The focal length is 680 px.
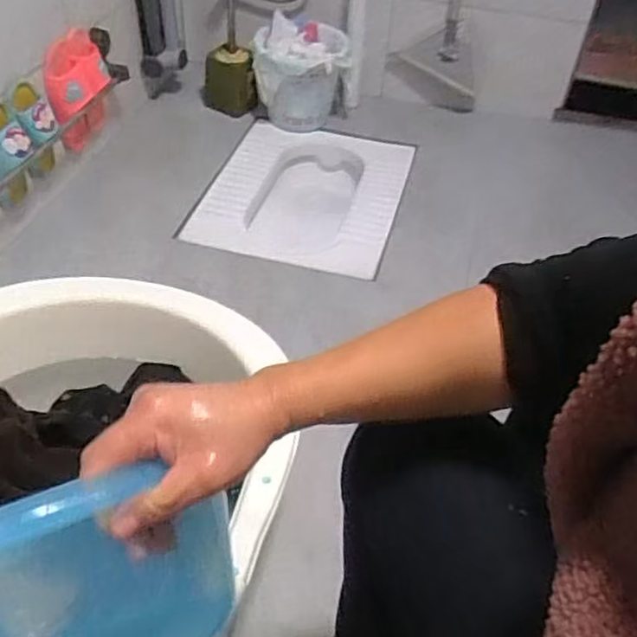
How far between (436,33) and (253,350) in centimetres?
127.1

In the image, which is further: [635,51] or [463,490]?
[635,51]

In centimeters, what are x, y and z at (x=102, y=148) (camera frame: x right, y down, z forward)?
(-49.2, -38.8, 155.6)

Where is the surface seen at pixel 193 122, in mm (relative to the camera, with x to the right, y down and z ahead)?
(-330, -517, 1801)

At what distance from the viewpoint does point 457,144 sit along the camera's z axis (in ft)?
5.856

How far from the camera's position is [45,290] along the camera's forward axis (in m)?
0.939

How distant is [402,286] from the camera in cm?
135.1

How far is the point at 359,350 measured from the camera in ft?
1.455

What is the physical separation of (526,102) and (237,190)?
83.3cm

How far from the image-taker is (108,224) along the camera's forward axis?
146.0cm

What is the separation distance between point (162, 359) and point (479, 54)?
123.4cm

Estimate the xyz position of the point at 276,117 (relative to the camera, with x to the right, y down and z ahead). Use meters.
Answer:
(-0.105, -0.505, 1.712)

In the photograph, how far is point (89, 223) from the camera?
1430mm

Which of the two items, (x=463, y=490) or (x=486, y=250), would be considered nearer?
(x=463, y=490)

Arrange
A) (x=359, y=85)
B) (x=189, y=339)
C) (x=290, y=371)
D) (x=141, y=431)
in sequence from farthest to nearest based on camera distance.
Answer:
(x=359, y=85) → (x=189, y=339) → (x=290, y=371) → (x=141, y=431)

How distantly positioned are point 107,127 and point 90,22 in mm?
239

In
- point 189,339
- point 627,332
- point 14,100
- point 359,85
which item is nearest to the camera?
point 627,332

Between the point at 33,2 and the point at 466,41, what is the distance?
102.4 centimetres

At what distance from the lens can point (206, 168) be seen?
1.747 metres

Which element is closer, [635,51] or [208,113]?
[208,113]

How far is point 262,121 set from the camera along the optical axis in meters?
1.795

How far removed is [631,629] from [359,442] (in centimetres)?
29.3

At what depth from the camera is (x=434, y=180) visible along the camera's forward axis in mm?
1651
